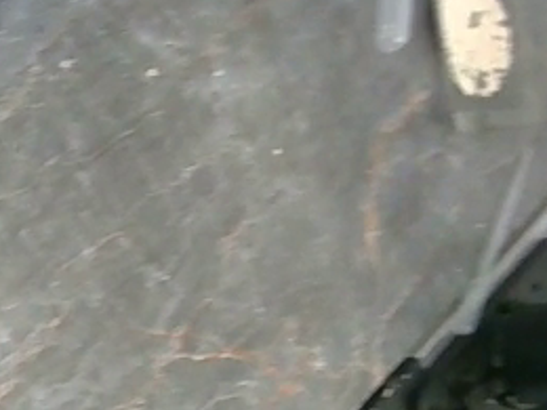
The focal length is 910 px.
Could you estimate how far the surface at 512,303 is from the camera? Approx. 58.9 centimeters.
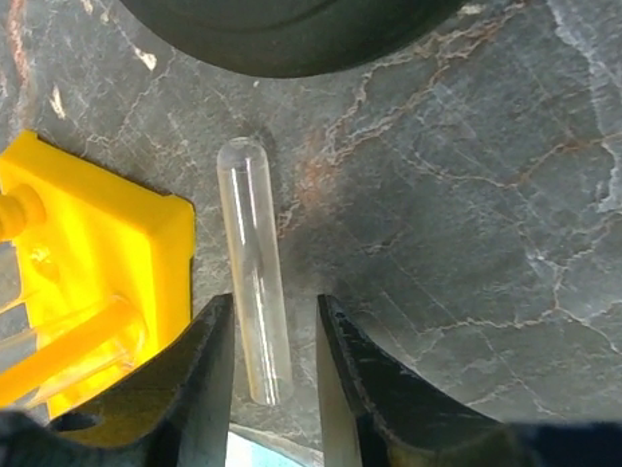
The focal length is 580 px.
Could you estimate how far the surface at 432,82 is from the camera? Approx. 11.2 centimeters.
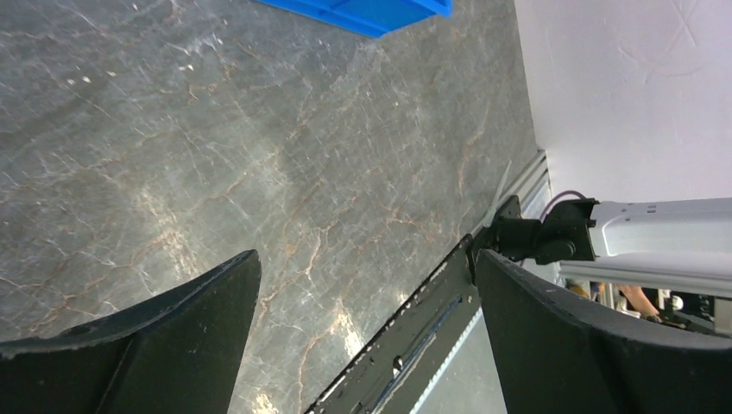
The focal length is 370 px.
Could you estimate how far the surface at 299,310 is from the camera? Approx. 31.8 centimeters.
